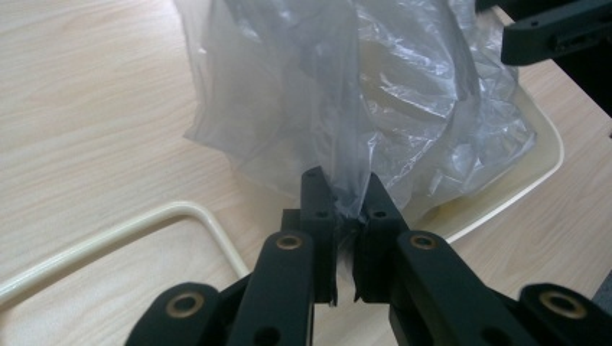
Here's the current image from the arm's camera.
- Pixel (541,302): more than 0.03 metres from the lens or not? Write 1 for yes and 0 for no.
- 1
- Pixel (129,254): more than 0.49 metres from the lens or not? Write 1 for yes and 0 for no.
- 0
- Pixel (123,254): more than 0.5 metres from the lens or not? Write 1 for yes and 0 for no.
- 0
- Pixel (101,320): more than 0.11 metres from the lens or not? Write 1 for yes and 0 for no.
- 1
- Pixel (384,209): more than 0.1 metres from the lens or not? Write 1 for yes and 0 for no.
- 0
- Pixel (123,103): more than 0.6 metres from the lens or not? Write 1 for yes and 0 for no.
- 0
